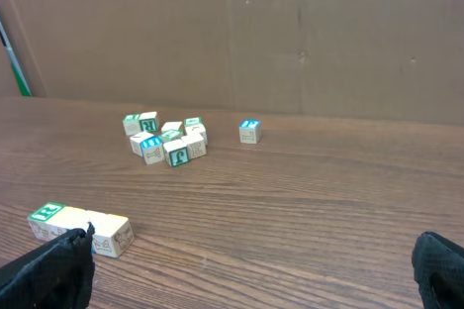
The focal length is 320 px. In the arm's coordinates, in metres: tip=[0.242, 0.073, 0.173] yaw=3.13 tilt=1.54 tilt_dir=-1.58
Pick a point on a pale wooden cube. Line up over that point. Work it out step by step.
Pale wooden cube: at (194, 140)
Going straight down, the gripper lands: below the picture
Error right in the picture: about -0.119 m
Error up in the picture: about 0.383 m
Picture right, in the arm's axes = (cos(yaw), sin(yaw)) = (cos(3.13), sin(3.13)) = (-1.000, 0.012)
Picture up, in the arm's axes = (-sin(yaw), cos(yaw)) = (-0.012, -1.000)
Move = error right * picture right + error up * picture up = -0.119 * (-1.000, 0.012) + 0.383 * (-0.012, -1.000) = (0.114, -0.384) m
Goal = tip + move = (0.242, 0.073) + (0.114, -0.384) = (0.356, -0.311) m
Length of the move = sqrt(0.114^2 + (-0.384)^2) = 0.401 m
Lined up before moving (within 0.02 m)? 0.401 >= 0.02, so no
